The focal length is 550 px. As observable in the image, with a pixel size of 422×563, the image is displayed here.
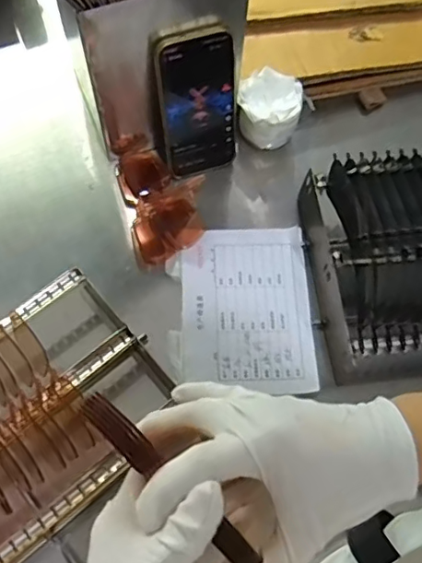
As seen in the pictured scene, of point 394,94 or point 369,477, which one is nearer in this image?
point 369,477

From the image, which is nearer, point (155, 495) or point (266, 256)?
point (155, 495)

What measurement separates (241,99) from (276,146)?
3.00 inches

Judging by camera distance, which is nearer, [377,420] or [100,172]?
[377,420]

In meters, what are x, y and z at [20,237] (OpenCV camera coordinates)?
(-0.202, -0.047, 0.581)

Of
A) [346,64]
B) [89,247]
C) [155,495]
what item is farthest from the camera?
[346,64]

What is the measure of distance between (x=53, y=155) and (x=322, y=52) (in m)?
0.333

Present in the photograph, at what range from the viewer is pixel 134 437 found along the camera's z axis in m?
0.312

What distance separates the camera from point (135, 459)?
1.016 feet

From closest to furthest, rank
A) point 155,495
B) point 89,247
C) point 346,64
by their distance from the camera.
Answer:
point 155,495 → point 89,247 → point 346,64

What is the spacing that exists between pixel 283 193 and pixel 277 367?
226 mm

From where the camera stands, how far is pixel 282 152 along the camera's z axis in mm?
652

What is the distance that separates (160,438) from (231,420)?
0.156 feet

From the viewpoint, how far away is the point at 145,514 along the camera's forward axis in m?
0.299

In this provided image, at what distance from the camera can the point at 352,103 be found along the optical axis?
26.50 inches

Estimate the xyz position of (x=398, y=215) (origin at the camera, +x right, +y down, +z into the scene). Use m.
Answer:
(0.204, -0.072, 0.610)

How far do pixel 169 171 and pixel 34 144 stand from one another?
162 mm

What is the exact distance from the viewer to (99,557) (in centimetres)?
31.0

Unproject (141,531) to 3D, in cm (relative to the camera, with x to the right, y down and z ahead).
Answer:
(-3.8, 13.6, 30.0)

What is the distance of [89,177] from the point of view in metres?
0.611

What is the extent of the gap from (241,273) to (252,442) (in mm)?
287

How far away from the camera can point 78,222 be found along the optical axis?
1.925ft

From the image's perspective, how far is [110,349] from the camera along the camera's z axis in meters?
0.477
